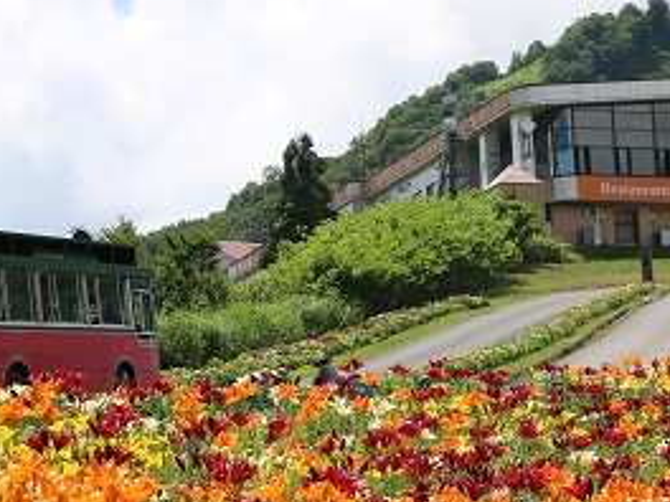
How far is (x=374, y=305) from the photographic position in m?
50.5

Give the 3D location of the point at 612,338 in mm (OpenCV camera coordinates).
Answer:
(6216, 1958, 30624)

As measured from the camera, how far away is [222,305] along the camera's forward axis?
50.3 metres

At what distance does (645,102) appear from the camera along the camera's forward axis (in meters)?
72.0

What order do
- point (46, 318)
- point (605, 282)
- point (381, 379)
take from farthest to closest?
point (605, 282) → point (46, 318) → point (381, 379)

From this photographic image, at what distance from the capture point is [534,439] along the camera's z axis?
8753 millimetres

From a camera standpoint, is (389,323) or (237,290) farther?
(237,290)

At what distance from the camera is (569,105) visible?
231 ft

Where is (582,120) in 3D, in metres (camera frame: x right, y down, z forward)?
(12.85, -6.79, 70.84)

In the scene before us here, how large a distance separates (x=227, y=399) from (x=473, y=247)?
44098 millimetres

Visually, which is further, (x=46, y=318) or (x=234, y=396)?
(x=46, y=318)

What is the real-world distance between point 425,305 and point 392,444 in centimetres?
4200

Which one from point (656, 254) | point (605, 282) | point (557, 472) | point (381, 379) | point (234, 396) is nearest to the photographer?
point (557, 472)

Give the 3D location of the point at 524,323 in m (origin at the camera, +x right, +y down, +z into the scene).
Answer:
(5.19, 1.99, 37.52)

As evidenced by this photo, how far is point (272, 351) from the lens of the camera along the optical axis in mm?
37840

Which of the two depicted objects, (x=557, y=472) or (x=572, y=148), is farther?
(x=572, y=148)

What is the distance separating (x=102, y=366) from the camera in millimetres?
22671

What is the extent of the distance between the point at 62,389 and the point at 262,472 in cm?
300

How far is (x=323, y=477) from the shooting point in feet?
15.8

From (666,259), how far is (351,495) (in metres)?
61.2

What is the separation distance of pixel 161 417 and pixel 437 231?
146 feet

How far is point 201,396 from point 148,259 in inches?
2267

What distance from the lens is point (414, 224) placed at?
179ft
